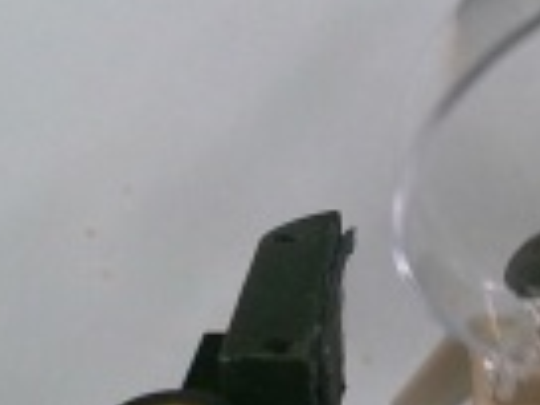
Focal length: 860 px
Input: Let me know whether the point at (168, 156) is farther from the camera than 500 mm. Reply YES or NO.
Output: NO.
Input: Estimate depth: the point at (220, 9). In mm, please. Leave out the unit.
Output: 328
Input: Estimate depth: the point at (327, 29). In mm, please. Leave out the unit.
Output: 330
